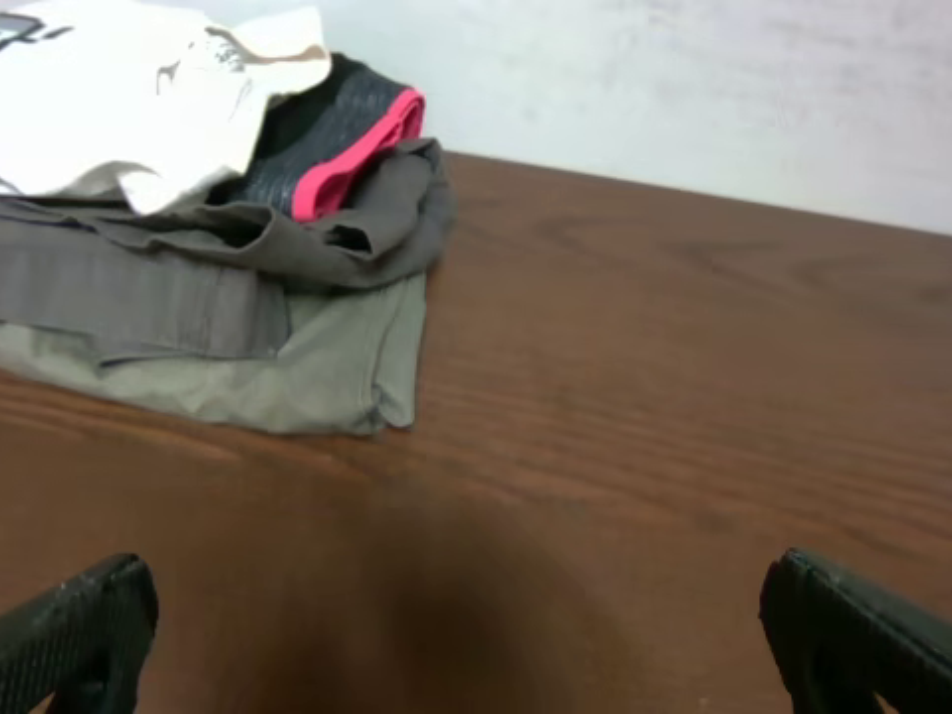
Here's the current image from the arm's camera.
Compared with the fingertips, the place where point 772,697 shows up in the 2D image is lower.
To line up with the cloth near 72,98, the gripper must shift left.
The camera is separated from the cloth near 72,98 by 302 mm.
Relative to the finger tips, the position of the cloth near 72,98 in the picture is higher.
